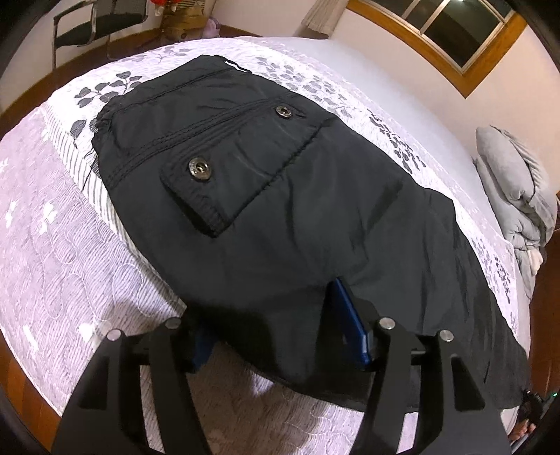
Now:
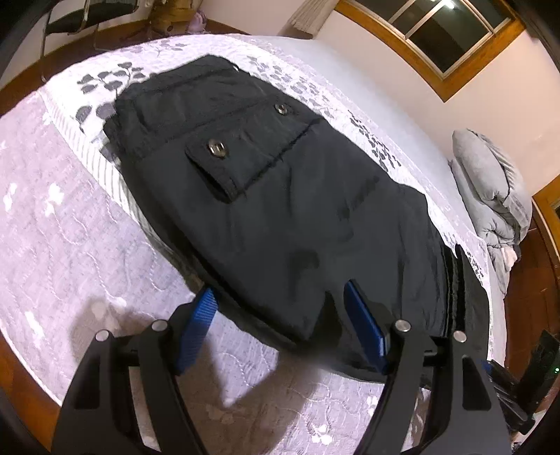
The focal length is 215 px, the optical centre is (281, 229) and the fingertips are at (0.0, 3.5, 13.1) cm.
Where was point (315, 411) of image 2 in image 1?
[313, 444]
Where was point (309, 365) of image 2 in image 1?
[309, 399]
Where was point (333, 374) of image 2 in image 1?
[338, 408]
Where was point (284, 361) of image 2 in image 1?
[280, 394]
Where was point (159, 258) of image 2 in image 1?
[146, 282]
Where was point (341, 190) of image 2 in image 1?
[356, 206]
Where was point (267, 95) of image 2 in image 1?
[268, 97]
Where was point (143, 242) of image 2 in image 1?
[130, 264]
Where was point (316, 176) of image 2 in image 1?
[326, 190]
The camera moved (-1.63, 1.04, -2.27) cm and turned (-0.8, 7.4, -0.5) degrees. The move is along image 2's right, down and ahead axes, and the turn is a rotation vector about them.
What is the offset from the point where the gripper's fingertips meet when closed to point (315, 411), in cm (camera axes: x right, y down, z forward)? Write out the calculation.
In image 1: (313, 444)
Lens distortion: too large to triangulate
Depth ≈ 11.9 cm
Right of the camera ≈ 2.6 cm
Down from the camera ≈ 13.9 cm
Offset = (right, down, depth) - fingertips = (2.6, 13.9, 11.9) - (0.0, 3.5, 13.1) = (2.6, 10.4, -1.2) cm
Between the fingers? no
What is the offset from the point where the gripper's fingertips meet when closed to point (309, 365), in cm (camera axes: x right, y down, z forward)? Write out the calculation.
In image 1: (309, 399)
Lens distortion: too large to triangulate
Depth ≈ 13.4 cm
Right of the camera ≈ 2.1 cm
Down from the camera ≈ 10.1 cm
Offset = (right, down, depth) - fingertips = (2.1, 10.1, 13.4) - (0.0, 3.5, 13.1) = (2.1, 6.6, 0.3) cm
Between the fingers? no
